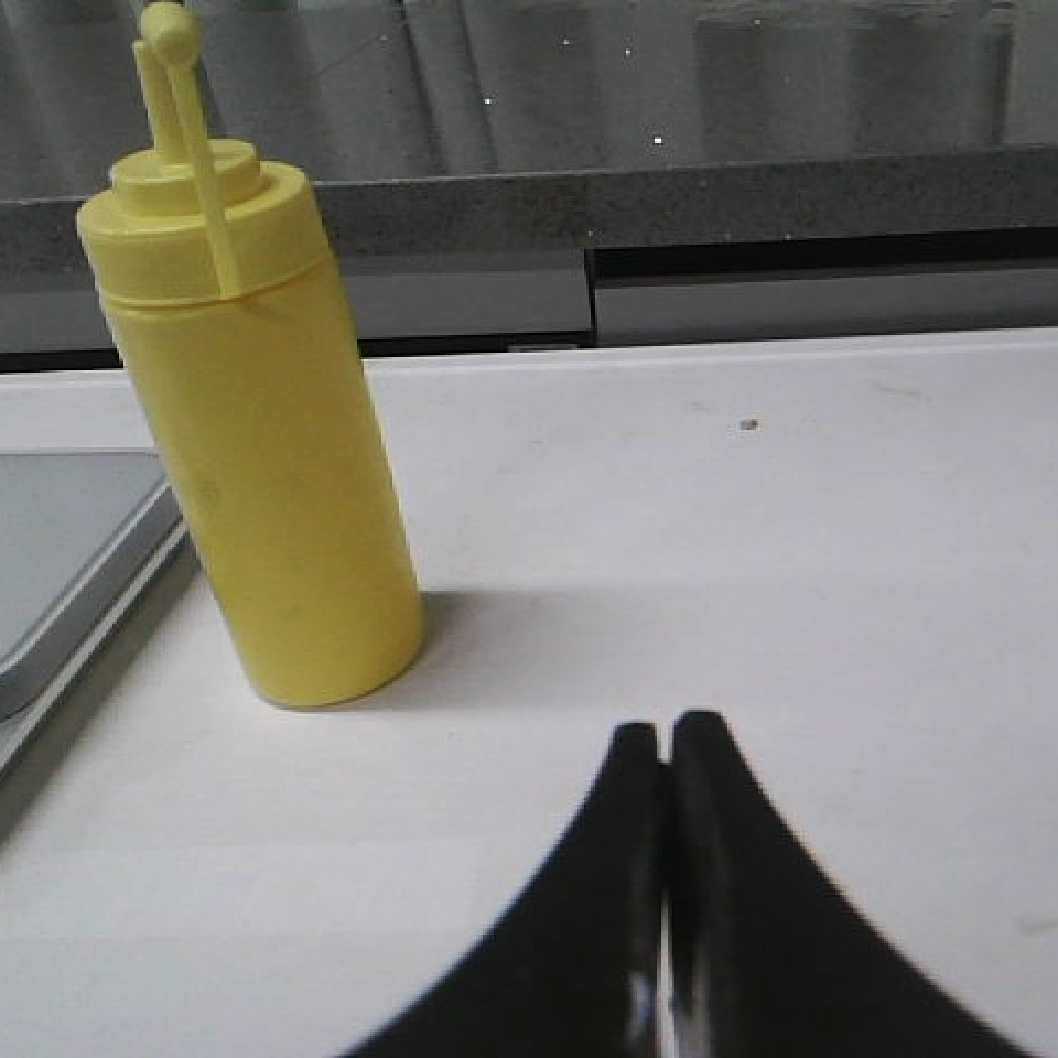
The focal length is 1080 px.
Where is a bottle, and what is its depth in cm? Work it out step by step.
Pixel: (254, 419)
Endpoints: (136, 389), (352, 320)
Apparent size = sqrt((352 - 136)^2 + (389 - 320)^2) = 227 px
Physical size ≈ 6.0 cm
Depth = focal length * physical size / apparent size = 1080 * 6.0 / 227 = 28.5 cm
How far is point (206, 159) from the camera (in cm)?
25.8
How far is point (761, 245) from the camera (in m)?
0.575
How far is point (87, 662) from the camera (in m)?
0.377
